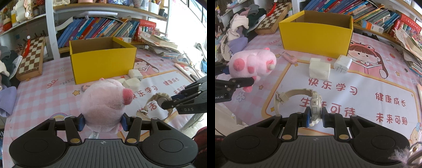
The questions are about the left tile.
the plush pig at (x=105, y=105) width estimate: 6 centimetres
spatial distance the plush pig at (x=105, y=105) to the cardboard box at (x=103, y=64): 24 centimetres
